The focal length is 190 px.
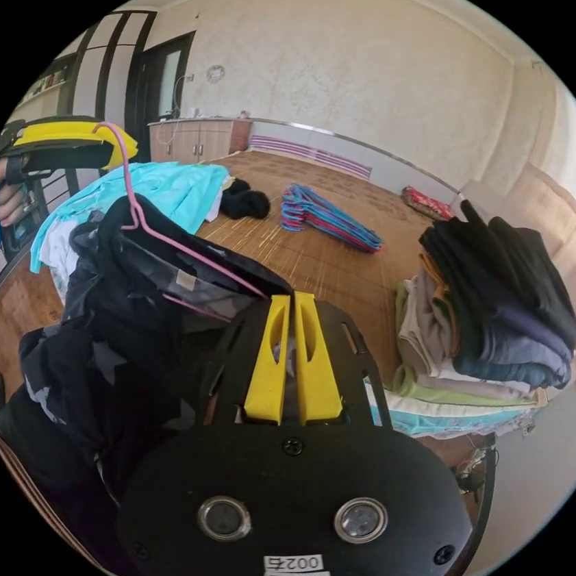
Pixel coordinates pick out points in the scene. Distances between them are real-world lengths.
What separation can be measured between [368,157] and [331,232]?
1.896 m

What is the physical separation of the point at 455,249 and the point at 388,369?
288mm

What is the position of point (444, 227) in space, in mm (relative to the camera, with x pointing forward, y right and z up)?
(340, 357, 143)

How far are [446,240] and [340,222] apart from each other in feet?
1.343

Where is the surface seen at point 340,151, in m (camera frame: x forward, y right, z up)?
(1.895, 0.602, 1.618)

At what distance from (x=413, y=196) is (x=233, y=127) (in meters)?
2.075

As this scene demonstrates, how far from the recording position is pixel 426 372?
298 mm

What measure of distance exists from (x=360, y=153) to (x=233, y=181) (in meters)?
1.869

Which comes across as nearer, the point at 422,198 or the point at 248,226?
the point at 248,226

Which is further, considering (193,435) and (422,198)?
(422,198)

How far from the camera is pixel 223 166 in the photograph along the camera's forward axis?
1320 mm

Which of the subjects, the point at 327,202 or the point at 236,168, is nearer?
the point at 327,202

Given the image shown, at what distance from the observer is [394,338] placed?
0.433 meters

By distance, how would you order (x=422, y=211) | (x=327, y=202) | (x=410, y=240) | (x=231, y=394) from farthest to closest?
1. (x=422, y=211)
2. (x=410, y=240)
3. (x=327, y=202)
4. (x=231, y=394)

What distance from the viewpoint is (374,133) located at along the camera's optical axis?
1640 mm

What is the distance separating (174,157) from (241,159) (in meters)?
1.169

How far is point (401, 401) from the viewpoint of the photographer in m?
0.321

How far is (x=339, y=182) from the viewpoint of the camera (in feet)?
5.077

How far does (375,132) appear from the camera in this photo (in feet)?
5.340

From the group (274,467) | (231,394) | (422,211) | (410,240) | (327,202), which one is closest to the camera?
(274,467)

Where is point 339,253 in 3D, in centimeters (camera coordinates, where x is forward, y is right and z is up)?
(65.2, 18.0, 12.4)

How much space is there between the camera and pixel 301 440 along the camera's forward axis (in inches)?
1.73

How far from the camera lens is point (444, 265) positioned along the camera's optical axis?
30.2 centimetres
